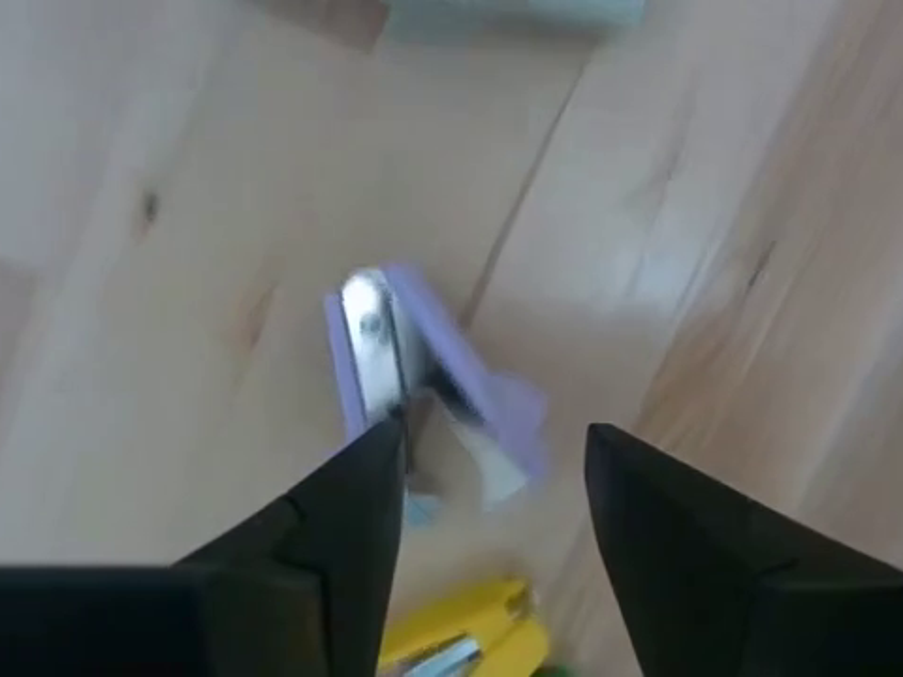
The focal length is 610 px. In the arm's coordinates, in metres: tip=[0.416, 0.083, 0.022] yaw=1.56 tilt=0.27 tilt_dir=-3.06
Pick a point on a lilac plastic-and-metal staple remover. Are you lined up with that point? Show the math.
Lilac plastic-and-metal staple remover: pixel (403, 350)
Where the gripper would land: (492, 415)
Offset right in the image ≈ -0.019 m
Offset up in the image ≈ 0.015 m
Image right, in the arm's axes = (cos(yaw), sin(yaw)) = (cos(1.56), sin(1.56)) = (0.011, 1.000)
Image up, in the arm's axes = (-sin(yaw), cos(yaw)) = (-1.000, 0.011)
Move = offset right × image right + offset up × image up = -0.019 × (0.011, 1.000) + 0.015 × (-1.000, 0.011) = (-0.015, -0.019) m
New position = tip + move = (0.416, 0.083) + (-0.015, -0.019) = (0.401, 0.064) m
Length of the move = √((-0.015)² + (-0.019)²) = 0.024 m
Lined up (within 0.02 m)? 0.024 ≥ 0.02, so no
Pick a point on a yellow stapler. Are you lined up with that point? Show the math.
Yellow stapler: pixel (473, 636)
Where the gripper would land: (492, 415)
Offset right in the image ≈ -0.003 m
Offset up in the image ≈ -0.048 m
Image right, in the arm's axes = (cos(yaw), sin(yaw)) = (cos(1.56), sin(1.56)) = (0.011, 1.000)
Image up, in the arm's axes = (-sin(yaw), cos(yaw)) = (-1.000, 0.011)
Move = offset right × image right + offset up × image up = -0.003 × (0.011, 1.000) + (-0.048) × (-1.000, 0.011) = (0.048, -0.004) m
New position = tip + move = (0.416, 0.083) + (0.048, -0.004) = (0.464, 0.079) m
Length of the move = √(0.048² + (-0.004)²) = 0.048 m
Lined up (within 0.02 m)? 0.048 ≥ 0.02, so no
